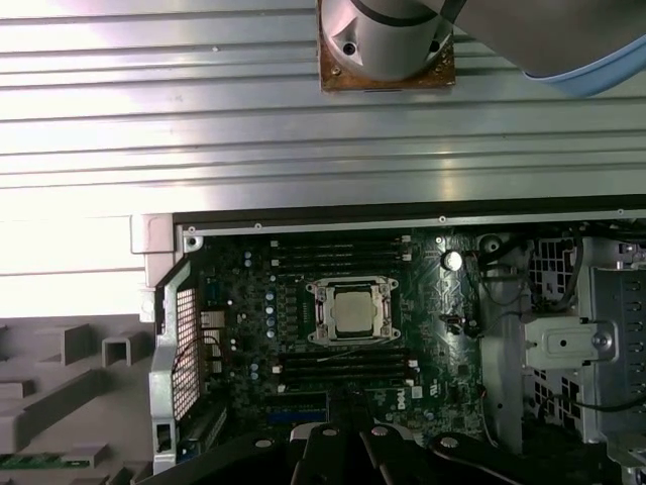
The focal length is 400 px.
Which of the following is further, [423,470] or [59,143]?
[59,143]

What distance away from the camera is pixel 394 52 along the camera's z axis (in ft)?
1.339

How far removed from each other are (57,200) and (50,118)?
9.8 cm

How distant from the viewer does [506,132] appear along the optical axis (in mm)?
474

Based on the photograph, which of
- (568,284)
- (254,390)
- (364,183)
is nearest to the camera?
(568,284)

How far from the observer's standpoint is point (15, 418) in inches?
12.53

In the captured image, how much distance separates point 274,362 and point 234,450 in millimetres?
351

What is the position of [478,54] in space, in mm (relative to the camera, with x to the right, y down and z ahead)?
(187, -231, 474)

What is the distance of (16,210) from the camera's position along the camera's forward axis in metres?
0.464

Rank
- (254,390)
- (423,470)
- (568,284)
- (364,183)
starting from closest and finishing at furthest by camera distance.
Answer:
(423,470) < (568,284) < (254,390) < (364,183)

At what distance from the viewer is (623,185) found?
1.551ft

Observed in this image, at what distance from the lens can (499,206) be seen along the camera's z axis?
0.979ft

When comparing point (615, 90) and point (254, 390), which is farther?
point (615, 90)

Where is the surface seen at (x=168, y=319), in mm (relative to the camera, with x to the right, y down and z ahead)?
(-121, 56, 310)

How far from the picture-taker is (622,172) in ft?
1.552

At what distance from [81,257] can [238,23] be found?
33.3 centimetres

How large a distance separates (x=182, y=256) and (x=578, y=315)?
35.6 cm

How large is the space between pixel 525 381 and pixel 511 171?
0.812ft

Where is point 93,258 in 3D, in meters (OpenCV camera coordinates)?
(-0.269, 0.013, 0.464)

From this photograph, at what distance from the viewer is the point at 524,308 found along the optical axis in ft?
1.498

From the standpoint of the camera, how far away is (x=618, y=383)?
1.199 ft

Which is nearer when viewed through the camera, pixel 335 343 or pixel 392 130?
pixel 335 343

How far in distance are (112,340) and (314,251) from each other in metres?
0.233
